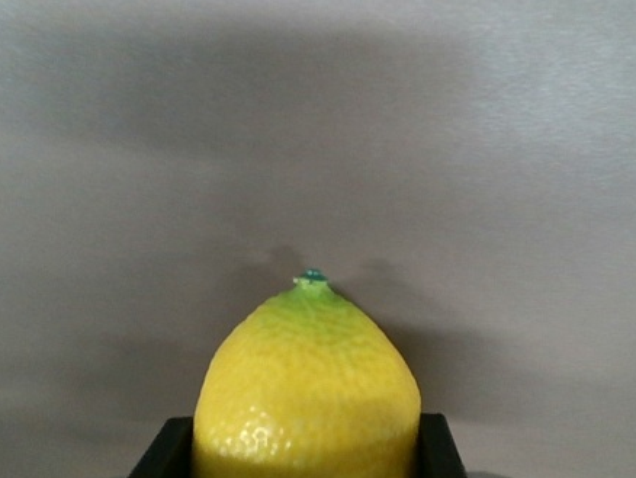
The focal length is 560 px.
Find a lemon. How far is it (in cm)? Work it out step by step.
Pixel: (308, 410)
Edges: (195, 424), (417, 424)
Size in pixels = 417 − 195 = 222 px
True size ≈ 5.4 cm
Distance from the camera = focal length × true size / size in pixels = 560 × 5.4 / 222 = 13.6 cm
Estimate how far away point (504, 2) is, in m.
0.144
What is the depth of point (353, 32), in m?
0.149
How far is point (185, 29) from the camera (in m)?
0.152
